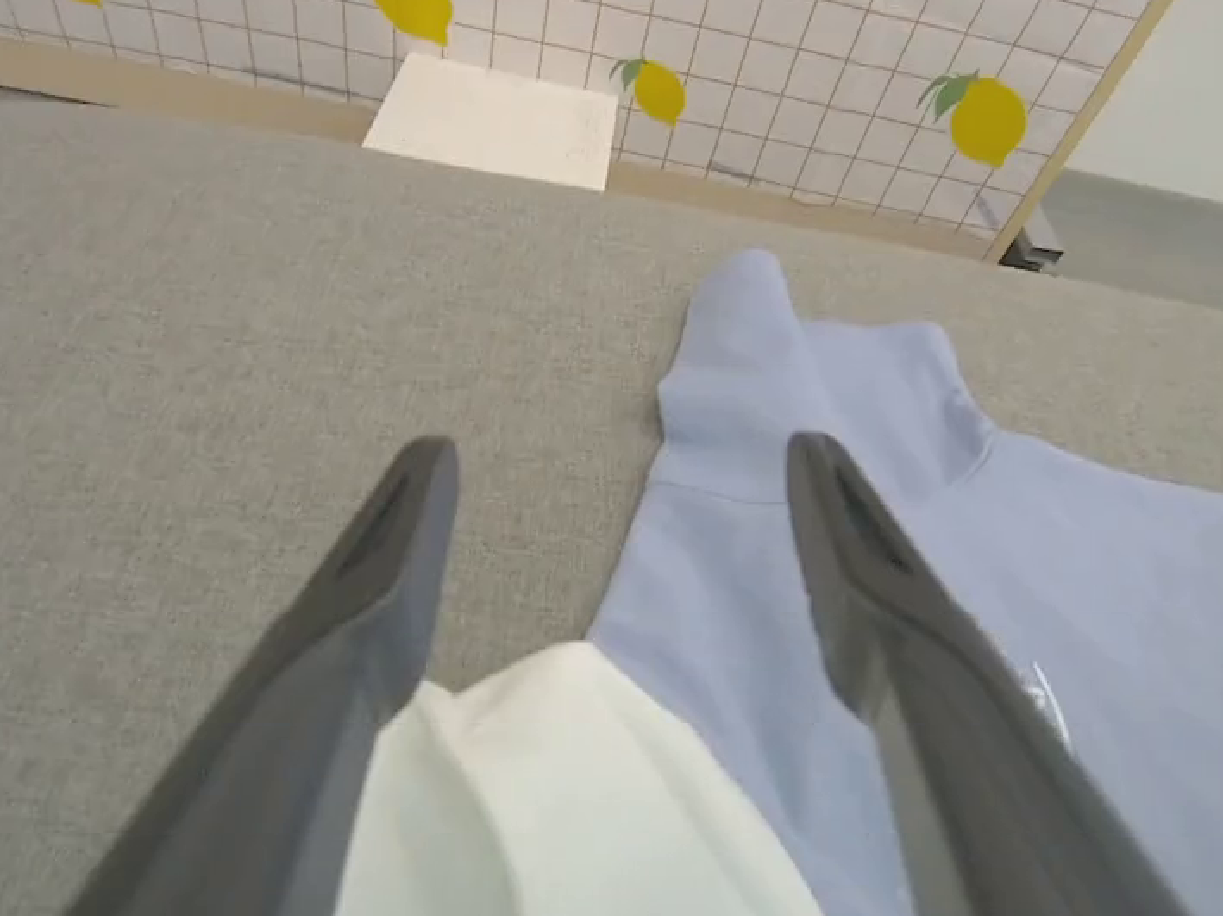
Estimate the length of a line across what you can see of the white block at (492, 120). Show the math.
Real span ≈ 21.8 cm
Edge pixels: (385, 98), (611, 146)
Span in the image = sqrt((611 - 385)^2 + (146 - 98)^2) = 231 px
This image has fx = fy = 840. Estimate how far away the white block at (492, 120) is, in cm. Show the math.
Distance = focal length * real span / span in the image = 840 * 21.8 / 231 = 79.3 cm
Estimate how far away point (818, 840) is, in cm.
21.3
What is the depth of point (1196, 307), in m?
0.425
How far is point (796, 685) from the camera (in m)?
0.239
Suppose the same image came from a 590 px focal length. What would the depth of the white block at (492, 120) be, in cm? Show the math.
Distance = focal length * real span / span in the image = 590 * 21.8 / 231 = 55.7 cm
